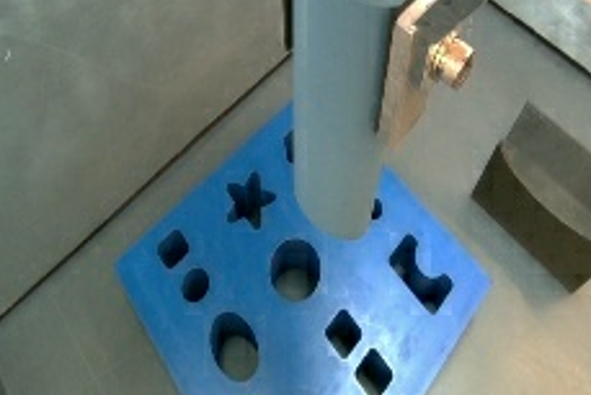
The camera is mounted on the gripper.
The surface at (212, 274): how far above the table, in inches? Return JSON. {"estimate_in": 1.9}
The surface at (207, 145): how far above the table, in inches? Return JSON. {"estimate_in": 0.0}
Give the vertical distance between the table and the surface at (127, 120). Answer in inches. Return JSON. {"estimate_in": 1.7}
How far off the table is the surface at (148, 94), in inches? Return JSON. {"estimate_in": 1.9}
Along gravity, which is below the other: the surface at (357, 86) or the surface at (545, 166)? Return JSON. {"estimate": "surface at (545, 166)"}
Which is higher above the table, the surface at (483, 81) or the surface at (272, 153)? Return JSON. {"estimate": "surface at (272, 153)"}
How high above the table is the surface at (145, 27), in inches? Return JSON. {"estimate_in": 3.2}
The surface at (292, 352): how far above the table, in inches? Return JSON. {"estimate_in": 1.9}
